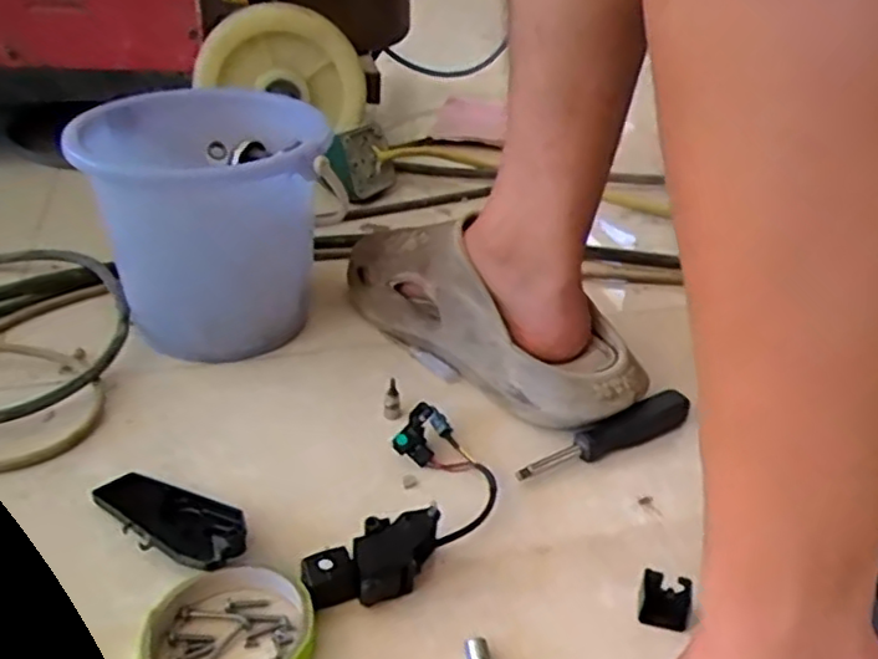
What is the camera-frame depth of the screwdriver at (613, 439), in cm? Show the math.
Edges: (517, 478), (688, 400)
Real span across the view ≈ 13.0 cm
Span in pixels = √((688 - 517)² + (478 - 400)²) = 188 px
Focal length ≈ 770 px
Distance from the camera = focal length × real span / span in pixels = 770 × 13.0 / 188 = 53.2 cm
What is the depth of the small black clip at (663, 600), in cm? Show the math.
Edges: (682, 576), (670, 631)
Real span across the view ≈ 3.0 cm
Span in pixels = √((682 - 670)² + (631 - 576)²) = 56 px
Distance from the camera = focal length × real span / span in pixels = 770 × 3.0 / 56 = 41.2 cm
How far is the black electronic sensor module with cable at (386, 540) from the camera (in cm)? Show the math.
Edges: (450, 425), (316, 609)
Real span across the view ≈ 13.8 cm
Span in pixels = √((450 - 316)² + (609 - 425)²) = 228 px
Distance from the camera = focal length × real span / span in pixels = 770 × 13.8 / 228 = 46.6 cm
